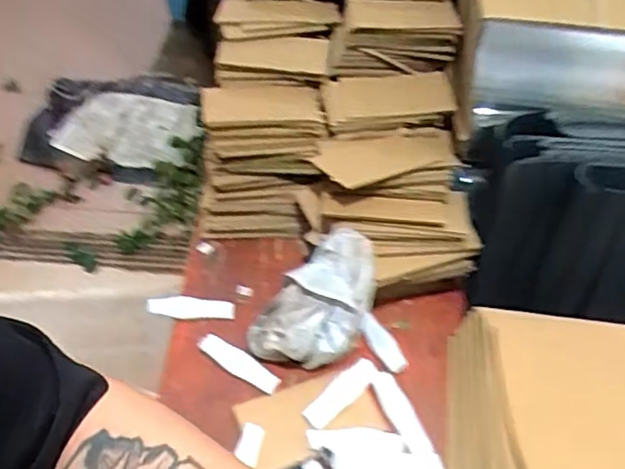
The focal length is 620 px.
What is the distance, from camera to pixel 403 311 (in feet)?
2.447

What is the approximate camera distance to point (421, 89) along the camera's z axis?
2.646 feet

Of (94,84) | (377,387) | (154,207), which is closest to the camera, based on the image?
(377,387)

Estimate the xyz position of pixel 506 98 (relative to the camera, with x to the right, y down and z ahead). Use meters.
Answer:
(0.214, -0.150, 0.684)

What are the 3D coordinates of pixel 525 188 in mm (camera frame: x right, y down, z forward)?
(218, -47, 634)

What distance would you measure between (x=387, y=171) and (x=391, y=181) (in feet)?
0.043

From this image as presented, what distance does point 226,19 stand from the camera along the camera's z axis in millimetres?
872

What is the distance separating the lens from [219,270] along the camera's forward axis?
769 mm

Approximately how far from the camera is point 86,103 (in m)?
2.471

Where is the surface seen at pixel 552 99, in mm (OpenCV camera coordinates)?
(263, -148, 679)

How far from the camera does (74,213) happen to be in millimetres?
2033

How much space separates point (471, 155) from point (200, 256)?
355 mm

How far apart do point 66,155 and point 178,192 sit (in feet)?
1.552

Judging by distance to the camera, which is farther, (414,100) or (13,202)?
(13,202)

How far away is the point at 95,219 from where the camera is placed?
1991 mm

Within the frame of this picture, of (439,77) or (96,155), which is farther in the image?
(96,155)

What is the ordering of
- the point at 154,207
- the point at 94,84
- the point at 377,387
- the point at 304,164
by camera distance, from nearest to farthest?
the point at 377,387
the point at 304,164
the point at 154,207
the point at 94,84

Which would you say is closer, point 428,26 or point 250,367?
point 250,367

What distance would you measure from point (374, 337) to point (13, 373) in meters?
0.449

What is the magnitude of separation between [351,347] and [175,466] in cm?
39.7

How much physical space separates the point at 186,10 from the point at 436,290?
7.726 feet

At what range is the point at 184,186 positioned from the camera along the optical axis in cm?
204.8

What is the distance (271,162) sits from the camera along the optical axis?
29.87 inches
